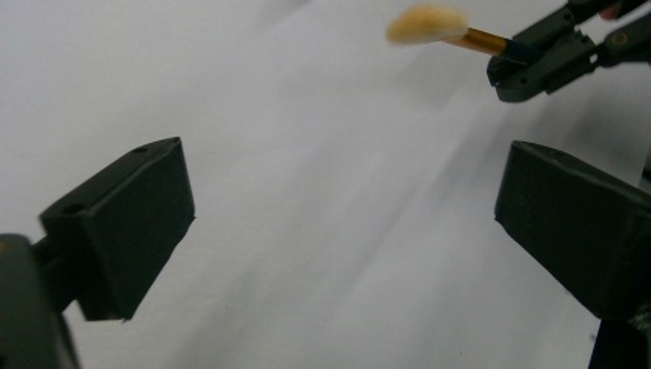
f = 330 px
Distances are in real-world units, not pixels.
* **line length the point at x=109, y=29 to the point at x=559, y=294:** 311 mm
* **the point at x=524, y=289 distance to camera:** 186 mm
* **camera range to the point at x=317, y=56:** 231 mm
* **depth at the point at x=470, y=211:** 201 mm
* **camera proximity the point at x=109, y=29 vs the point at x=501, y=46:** The point at x=501, y=46
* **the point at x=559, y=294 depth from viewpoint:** 189 mm
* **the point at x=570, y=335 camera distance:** 179 mm
